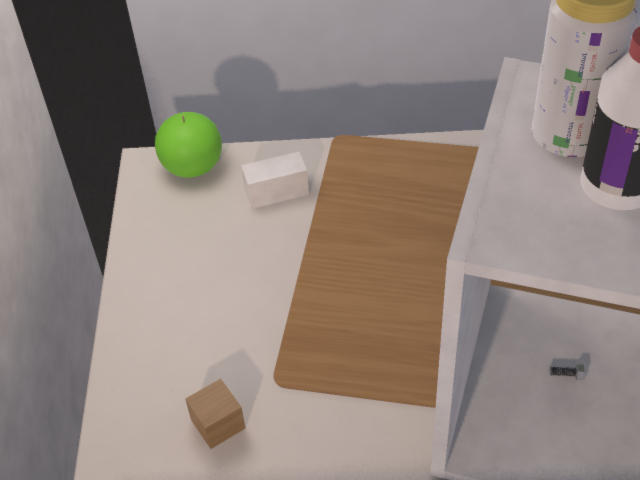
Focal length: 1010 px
Looking through the camera, the block near (215, 413) is about 1.00 m away.
In the real scene, the block near (215, 413) and the spot at pixel (503, 221) are separated by 0.39 m, point to point.
The range from the camera to the bolt near (569, 371) is 1.03 m.
The camera sees the spot at pixel (541, 242) at a depth of 0.75 m.
Behind the spot at pixel (527, 230), at a greater camera distance, sits the spot at pixel (62, 285), by 0.56 m.
Straight-line distance, the bolt near (569, 371) to the spot at pixel (604, 366): 0.04 m.
Straight-line distance, the spot at pixel (62, 285) to the spot at pixel (22, 257): 0.17 m.
